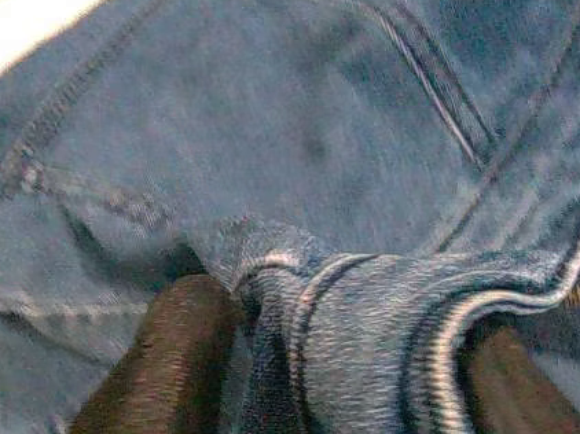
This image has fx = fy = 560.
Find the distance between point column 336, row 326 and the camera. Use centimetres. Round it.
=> 8 centimetres.
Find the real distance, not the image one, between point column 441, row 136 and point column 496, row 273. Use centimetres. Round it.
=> 10 centimetres.
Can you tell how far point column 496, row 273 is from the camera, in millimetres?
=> 80 millimetres.
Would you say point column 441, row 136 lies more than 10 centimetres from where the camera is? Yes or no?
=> Yes.
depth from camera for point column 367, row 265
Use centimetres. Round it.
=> 9 centimetres.
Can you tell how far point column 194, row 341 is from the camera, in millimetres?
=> 72 millimetres.
